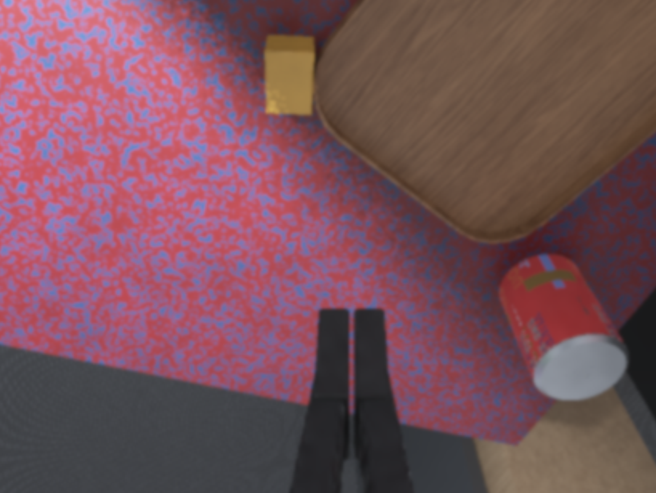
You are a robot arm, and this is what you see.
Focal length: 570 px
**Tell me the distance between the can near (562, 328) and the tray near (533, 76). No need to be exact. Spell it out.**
Nineteen centimetres.

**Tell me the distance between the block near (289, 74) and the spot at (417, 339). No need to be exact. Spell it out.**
Thirty centimetres.

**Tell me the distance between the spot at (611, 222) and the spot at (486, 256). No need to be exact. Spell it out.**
Eleven centimetres.

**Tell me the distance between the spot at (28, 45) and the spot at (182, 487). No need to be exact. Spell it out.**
Two hundred eleven centimetres.

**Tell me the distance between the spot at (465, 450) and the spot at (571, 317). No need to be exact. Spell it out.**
One hundred twelve centimetres.

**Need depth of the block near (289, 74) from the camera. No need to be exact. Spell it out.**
Thirty-seven centimetres.

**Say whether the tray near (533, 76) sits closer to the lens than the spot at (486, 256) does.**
Yes.

